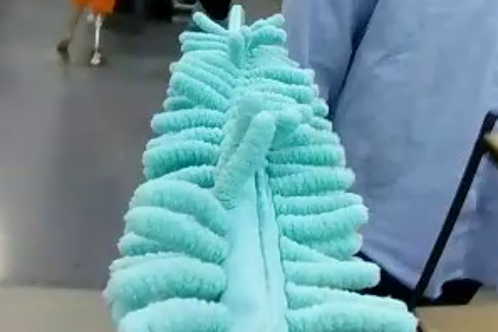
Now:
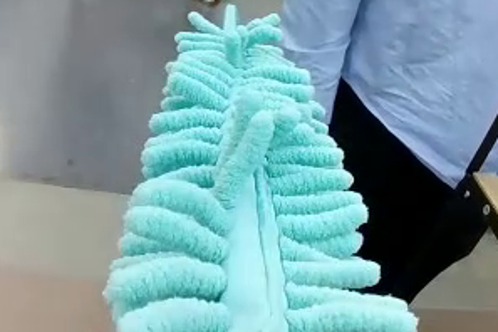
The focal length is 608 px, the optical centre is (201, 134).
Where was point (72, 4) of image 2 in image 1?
[66, 104]
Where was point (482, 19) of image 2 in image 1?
[431, 143]
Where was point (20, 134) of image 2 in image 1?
[28, 241]
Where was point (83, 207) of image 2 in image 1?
[93, 308]
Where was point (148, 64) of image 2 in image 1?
hidden
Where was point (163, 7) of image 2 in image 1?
[154, 99]
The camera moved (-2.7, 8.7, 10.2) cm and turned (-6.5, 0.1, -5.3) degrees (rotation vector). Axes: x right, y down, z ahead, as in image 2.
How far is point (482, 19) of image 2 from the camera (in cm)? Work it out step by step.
Match in image 1: (431, 143)
Lens distortion: too large to triangulate
Depth by eye ≈ 63.4 cm
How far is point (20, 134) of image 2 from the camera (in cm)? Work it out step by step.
Match in image 1: (28, 241)
Lens distortion: too large to triangulate
Depth by eye ≈ 204.1 cm
